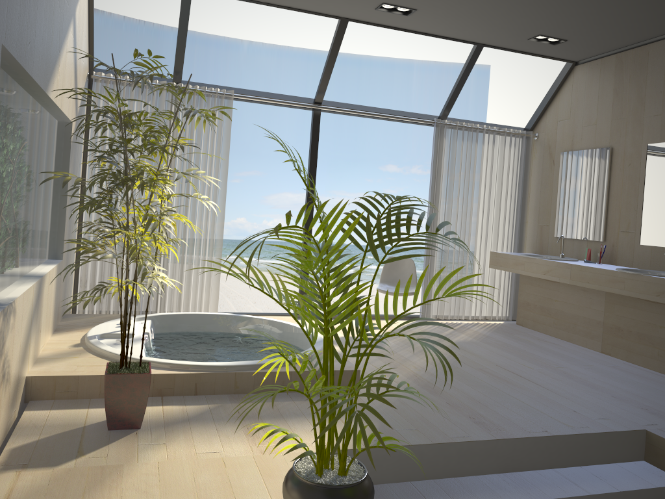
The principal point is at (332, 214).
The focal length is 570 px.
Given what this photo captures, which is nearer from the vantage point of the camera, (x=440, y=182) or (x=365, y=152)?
(x=440, y=182)

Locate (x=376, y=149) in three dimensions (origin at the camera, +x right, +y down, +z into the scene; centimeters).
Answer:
(126, -185, 1627)

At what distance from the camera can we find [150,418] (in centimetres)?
281

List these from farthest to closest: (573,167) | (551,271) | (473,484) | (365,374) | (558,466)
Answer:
(573,167), (551,271), (365,374), (558,466), (473,484)

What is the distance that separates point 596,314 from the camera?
5155 mm

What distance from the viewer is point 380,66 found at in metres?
16.3

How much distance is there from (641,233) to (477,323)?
1.90 metres

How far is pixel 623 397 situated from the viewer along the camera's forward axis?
3.76 meters

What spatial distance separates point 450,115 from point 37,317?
47.5 ft

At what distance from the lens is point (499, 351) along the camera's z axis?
4.83 metres

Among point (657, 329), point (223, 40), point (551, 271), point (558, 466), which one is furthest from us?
point (223, 40)

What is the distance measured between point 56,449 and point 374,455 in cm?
137

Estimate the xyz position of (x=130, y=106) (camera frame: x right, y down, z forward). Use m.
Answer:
(-1.75, -0.94, 4.98)

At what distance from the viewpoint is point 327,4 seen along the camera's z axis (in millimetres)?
4711

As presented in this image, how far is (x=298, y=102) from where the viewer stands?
5.43m

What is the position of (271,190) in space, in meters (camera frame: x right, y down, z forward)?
(-1.68, -0.69, 15.90)

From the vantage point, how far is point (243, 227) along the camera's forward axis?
619 inches

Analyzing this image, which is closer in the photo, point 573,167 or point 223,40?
point 573,167

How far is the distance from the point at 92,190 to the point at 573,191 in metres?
4.49

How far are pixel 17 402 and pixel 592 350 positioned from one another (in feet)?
14.9

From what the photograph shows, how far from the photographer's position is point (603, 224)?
5292 mm

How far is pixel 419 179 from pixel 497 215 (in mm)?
10211

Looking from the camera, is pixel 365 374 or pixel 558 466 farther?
pixel 365 374
